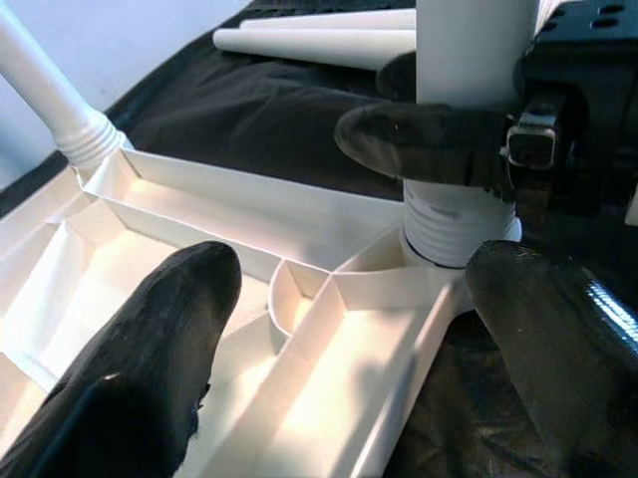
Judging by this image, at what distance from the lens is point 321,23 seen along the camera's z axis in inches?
15.47

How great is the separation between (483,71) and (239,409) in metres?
0.152

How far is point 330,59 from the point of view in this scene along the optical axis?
0.362 metres

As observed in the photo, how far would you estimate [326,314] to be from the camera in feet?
0.578

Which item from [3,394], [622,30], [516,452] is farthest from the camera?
[3,394]

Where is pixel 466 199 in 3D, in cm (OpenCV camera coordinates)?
(5.1, -1.4, 14.5)

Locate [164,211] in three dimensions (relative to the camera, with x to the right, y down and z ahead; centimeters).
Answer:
(-10.6, -1.8, 27.1)

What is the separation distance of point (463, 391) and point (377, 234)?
8.4cm

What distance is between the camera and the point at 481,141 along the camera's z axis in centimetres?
11.4

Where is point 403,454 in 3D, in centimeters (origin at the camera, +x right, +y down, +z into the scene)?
(2.9, 8.0, 14.9)

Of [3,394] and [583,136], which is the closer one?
[583,136]

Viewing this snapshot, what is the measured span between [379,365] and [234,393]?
0.207 feet

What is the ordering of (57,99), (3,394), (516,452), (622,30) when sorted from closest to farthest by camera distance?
(622,30)
(516,452)
(3,394)
(57,99)

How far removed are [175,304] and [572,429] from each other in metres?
0.068

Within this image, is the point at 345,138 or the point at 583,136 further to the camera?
the point at 345,138

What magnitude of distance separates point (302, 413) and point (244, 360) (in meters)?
0.037

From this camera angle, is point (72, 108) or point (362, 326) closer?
point (362, 326)

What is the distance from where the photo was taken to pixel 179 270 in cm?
7.8

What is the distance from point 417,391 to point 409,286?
42mm

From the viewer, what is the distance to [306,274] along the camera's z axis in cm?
18.7

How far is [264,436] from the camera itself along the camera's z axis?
0.511 ft

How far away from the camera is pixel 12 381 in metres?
0.203

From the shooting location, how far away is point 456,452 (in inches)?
5.68
